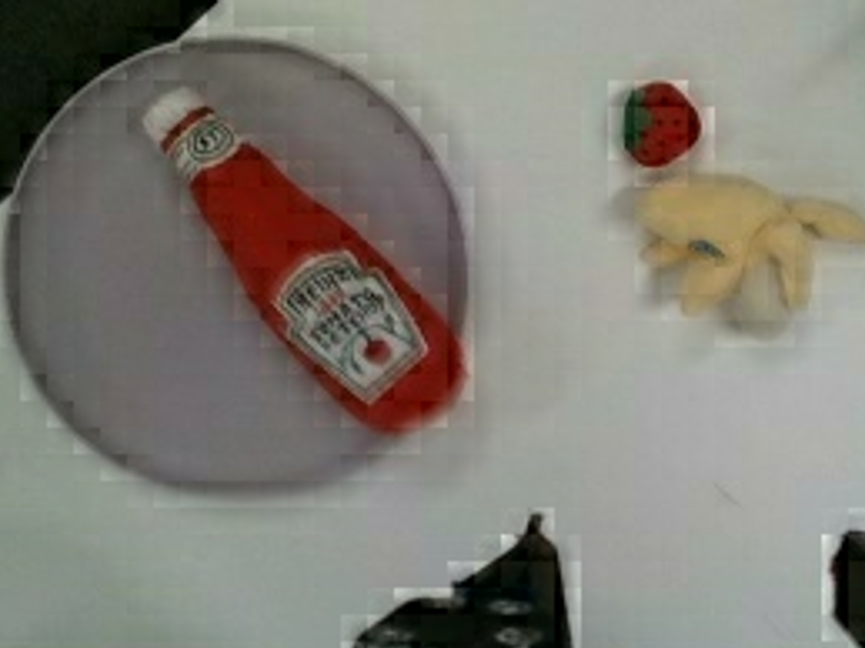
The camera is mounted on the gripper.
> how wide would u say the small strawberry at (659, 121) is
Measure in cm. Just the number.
4.0
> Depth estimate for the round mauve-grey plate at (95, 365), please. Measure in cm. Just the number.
53.8
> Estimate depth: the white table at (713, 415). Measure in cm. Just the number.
56.0
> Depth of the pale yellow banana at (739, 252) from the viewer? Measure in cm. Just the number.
54.0
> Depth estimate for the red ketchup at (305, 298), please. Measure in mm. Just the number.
492
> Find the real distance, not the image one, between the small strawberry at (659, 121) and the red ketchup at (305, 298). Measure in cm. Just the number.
20.9
